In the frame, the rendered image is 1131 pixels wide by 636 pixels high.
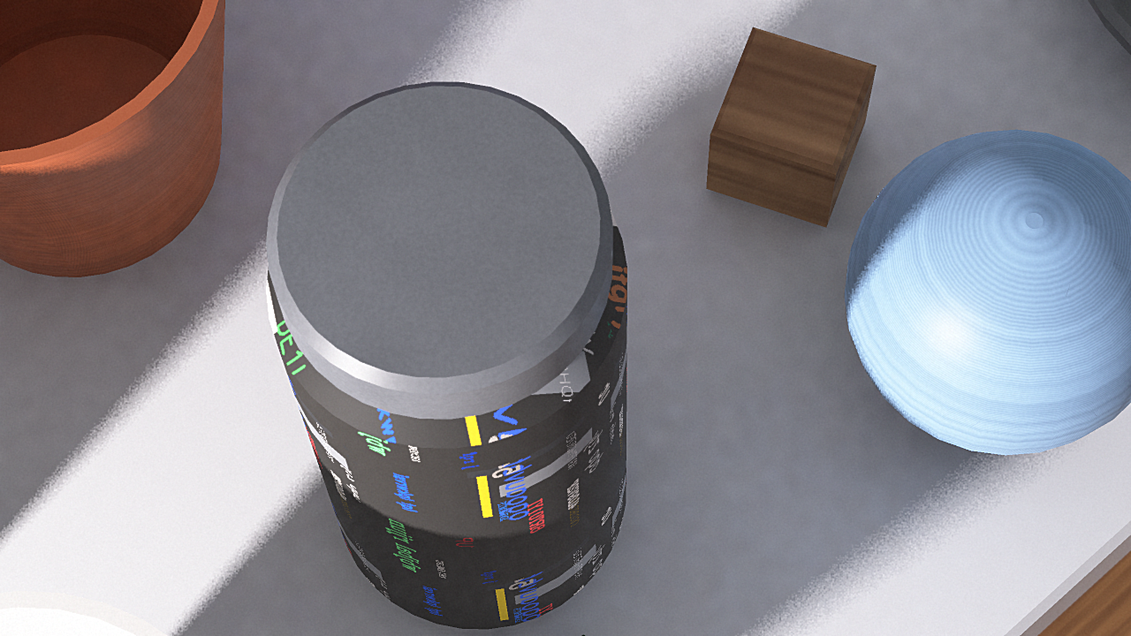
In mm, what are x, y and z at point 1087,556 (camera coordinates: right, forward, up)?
(110, 496, -50)

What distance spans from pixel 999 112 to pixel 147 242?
19.5cm

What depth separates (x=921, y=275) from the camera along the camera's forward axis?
45.9 centimetres

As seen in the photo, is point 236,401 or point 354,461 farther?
point 236,401

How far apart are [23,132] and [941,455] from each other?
219 millimetres

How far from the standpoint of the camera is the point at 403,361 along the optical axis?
37.3 cm

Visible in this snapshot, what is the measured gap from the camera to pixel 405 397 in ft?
1.232

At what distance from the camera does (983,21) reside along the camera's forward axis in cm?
54.8

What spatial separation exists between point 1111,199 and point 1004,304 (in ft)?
0.105

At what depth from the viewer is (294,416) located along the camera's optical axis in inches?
20.17

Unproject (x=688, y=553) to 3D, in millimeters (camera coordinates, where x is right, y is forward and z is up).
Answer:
(26, 498, -50)

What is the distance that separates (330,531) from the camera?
0.502 m

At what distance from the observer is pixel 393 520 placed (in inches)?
16.93

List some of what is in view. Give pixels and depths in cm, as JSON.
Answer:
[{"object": "jar", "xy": [457, 347], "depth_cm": 37.4}]

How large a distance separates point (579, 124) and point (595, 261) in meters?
0.164

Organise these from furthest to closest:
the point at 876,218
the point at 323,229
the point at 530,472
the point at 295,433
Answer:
the point at 295,433 → the point at 876,218 → the point at 530,472 → the point at 323,229

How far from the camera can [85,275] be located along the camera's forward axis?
1.725 ft

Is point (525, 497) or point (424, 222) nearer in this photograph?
point (424, 222)
